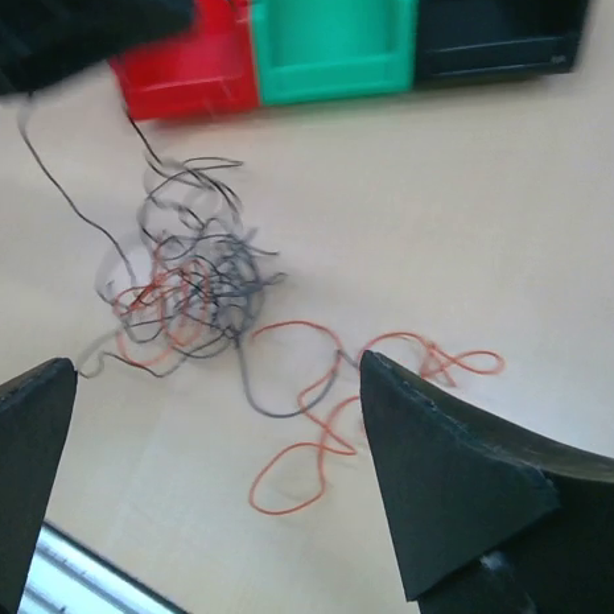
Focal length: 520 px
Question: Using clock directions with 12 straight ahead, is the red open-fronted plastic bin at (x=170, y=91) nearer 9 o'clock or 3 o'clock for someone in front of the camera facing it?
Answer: 3 o'clock

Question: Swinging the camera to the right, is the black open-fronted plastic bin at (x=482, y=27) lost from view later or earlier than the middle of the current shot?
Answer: Later

